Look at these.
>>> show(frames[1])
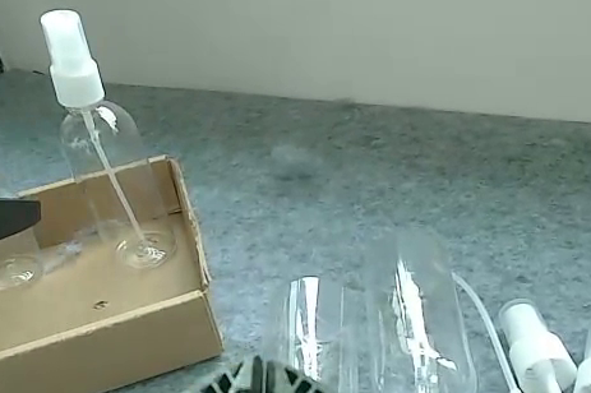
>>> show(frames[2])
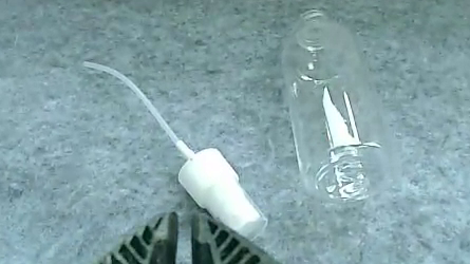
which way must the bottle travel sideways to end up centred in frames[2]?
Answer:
left
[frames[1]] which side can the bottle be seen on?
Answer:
left
